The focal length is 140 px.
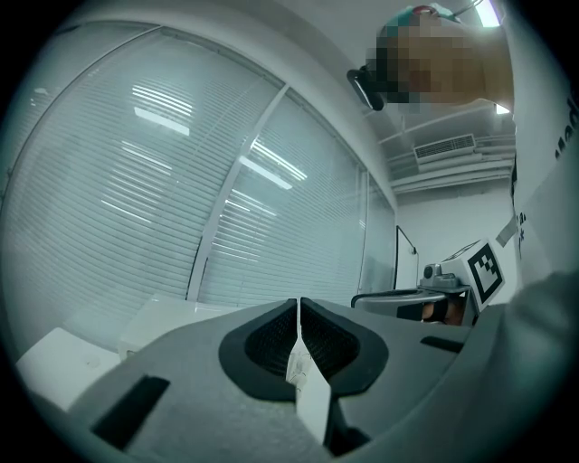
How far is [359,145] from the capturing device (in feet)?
4.694

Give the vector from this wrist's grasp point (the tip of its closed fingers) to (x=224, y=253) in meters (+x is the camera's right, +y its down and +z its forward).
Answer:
(-0.254, 0.025, 0.353)

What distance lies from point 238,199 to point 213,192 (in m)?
0.097

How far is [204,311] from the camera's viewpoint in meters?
0.352

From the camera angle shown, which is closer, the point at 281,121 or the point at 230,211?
the point at 230,211

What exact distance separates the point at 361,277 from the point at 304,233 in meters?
0.785

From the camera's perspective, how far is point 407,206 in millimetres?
2114

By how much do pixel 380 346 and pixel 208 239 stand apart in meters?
0.508

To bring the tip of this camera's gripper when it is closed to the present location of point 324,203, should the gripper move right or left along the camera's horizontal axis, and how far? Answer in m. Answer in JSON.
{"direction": "right", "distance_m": 0.195}

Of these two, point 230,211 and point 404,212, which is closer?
point 230,211

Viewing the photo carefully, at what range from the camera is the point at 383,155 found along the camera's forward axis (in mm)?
2117

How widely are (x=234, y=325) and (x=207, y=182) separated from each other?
1.709ft

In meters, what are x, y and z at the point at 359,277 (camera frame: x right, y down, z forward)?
(0.582, 0.394, 1.087)

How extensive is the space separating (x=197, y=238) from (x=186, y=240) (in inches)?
1.44

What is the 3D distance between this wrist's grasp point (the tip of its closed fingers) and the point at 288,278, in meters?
0.551

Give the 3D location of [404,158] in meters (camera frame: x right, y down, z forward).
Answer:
(2.251, -1.477, 2.086)

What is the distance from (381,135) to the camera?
6.444ft

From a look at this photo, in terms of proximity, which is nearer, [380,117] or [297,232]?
[297,232]

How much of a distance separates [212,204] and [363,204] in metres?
1.276

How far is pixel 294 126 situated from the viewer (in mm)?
755

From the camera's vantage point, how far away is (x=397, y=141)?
1.901 meters

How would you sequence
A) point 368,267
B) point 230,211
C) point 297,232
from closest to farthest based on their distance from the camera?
point 230,211 → point 297,232 → point 368,267

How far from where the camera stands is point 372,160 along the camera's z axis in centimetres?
163.1

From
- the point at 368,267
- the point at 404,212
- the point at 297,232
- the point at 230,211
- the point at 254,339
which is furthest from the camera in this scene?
the point at 404,212

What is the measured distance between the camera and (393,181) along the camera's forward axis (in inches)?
87.87

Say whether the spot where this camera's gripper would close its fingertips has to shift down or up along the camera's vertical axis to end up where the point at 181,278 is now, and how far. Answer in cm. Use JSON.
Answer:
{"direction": "down", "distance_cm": 9.8}

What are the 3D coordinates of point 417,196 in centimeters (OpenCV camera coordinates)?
(238.1, -67.6, 202.5)
